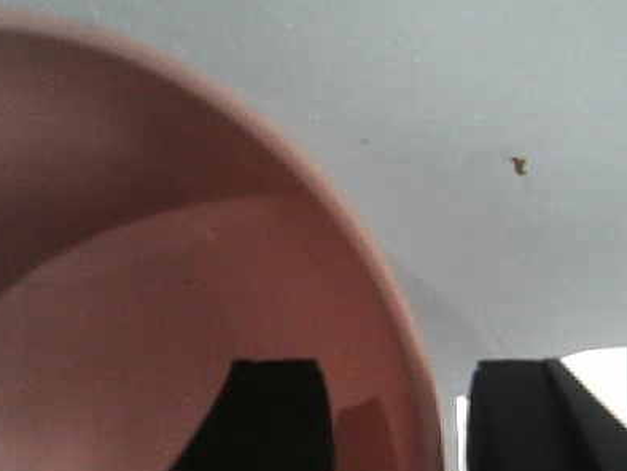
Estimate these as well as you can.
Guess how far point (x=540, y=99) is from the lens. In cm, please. 16.2 cm
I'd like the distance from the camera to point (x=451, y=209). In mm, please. 165 mm
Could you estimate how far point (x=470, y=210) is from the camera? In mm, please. 165 mm
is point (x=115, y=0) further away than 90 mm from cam yes
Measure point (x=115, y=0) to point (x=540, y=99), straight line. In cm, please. 9.0 cm
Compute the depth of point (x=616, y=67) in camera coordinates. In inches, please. 6.3 in
